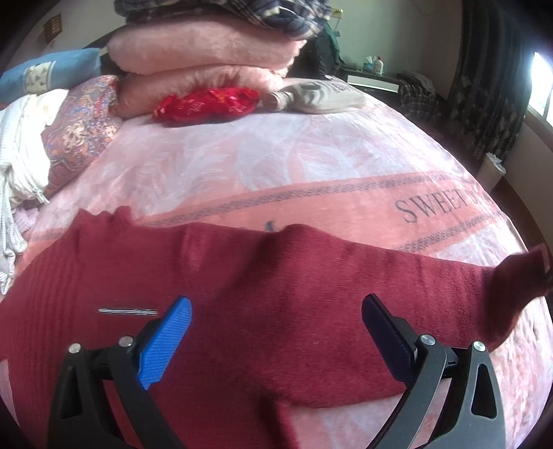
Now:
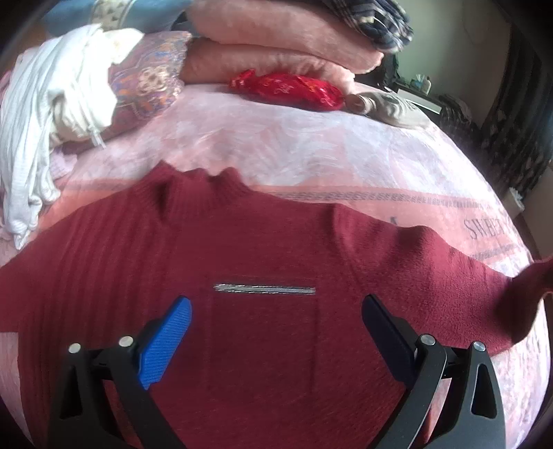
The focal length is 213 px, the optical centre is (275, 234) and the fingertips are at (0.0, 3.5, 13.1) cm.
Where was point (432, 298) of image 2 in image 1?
[292, 317]
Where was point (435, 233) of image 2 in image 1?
[314, 232]
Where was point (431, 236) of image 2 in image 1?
[304, 236]
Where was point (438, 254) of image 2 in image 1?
[313, 257]
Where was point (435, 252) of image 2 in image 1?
[307, 256]
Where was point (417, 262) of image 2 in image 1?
[268, 274]
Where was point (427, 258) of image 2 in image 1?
[287, 266]
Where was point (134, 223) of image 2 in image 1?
[64, 265]
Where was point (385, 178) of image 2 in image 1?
[275, 176]
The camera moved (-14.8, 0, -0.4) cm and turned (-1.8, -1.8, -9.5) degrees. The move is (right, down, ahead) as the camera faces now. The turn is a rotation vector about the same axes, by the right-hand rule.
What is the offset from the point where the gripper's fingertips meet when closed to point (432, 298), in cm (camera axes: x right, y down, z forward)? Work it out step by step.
In image 1: (292, 317)
Lens distortion: too large to triangulate
Depth ~ 16.1 cm
Right of the camera ~ 15.5 cm
Down from the camera ~ 6.3 cm
Offset = (right, down, depth) - fingertips = (15.5, 6.3, 16.1) - (0.0, 3.5, 13.1) = (15.5, 2.8, 3.0) cm
Between the fingers? no
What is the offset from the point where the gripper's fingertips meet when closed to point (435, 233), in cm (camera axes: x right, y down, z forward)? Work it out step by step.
In image 1: (314, 232)
Lens distortion: too large to triangulate
Depth ~ 20.0 cm
Right of the camera ~ 19.0 cm
Down from the camera ~ -0.1 cm
Offset = (right, down, depth) - fingertips = (19.0, -0.1, 20.0) - (0.0, 3.5, 13.1) = (19.0, -3.6, 6.9) cm
Between the fingers? no
